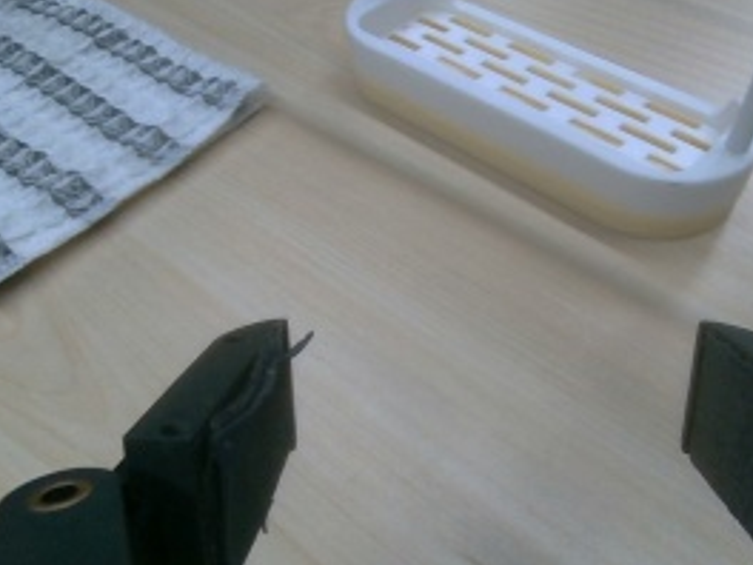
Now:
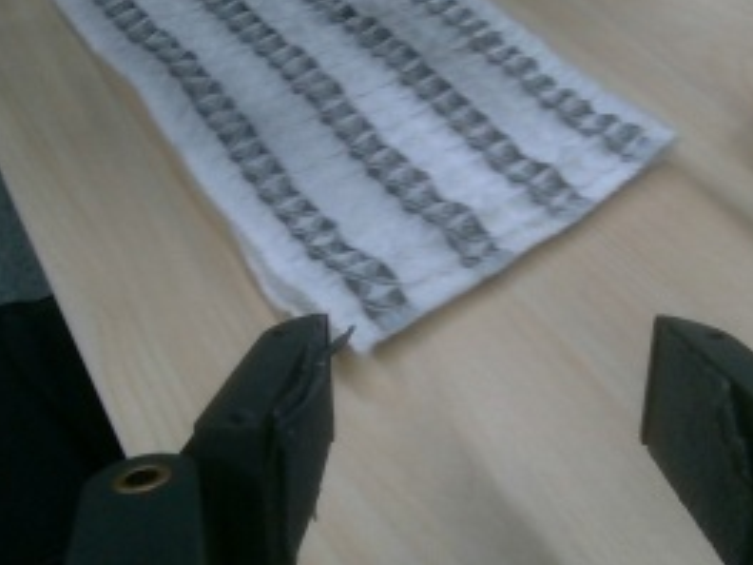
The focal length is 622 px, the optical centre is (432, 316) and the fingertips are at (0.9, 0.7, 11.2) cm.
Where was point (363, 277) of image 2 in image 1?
out of view
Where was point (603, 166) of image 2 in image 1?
[200, 117]
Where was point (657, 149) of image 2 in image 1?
[245, 95]
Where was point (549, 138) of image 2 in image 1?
[161, 106]
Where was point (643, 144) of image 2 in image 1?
[235, 93]
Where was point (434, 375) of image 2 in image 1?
[51, 309]
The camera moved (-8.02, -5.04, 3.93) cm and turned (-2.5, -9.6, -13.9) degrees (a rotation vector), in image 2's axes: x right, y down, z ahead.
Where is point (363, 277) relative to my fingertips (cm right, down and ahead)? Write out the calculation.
In image 1: out of view, so can't triangulate
Depth ≈ 17.4 cm
Right of the camera = (x - centre x) · depth / focal length = (363 - 432) · 17.4 / 622 = -1.9 cm
Down from the camera = (y - centre y) · depth / focal length = (277 - 316) · 17.4 / 622 = -1.1 cm
Offset = (right, down, depth) - fingertips = (-1.9, -1.1, 17.4) - (0.9, 0.7, 11.2) = (-2.8, -1.8, 6.2) cm
Between the fingers? no
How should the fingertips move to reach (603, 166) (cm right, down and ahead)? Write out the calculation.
In image 1: (200, 117)
Lens distortion: small
With the camera's turn undone = (200, 117) rotated by (2.5, 9.6, 13.9) degrees = (364, 59)
Disparity in x = 364 - 603 = -239 px
Pixels from centre = 364 - 432 = -68 px
Depth = (focal length · move right - pixels from centre · move ahead) / disparity = (622 · (-8.02) - (-68) · 3.93) / (-239) = (-4988.44 - (-267.24)) / (-239) = -4721.2 / (-239) = 19.8 cm
Right of the camera = (x - centre x) · depth / focal length = (603 - 432) · 19.8 / 622 = 5.4 cm
Down from the camera = (y - centre y) · depth / focal length = (166 - 316) · 19.8 / 622 = -4.8 cm
Offset = (right, down, depth) - fingertips = (5.4, -4.8, 19.8) - (0.9, 0.7, 11.2) = (4.5, -5.5, 8.6) cm
Between the fingers? no
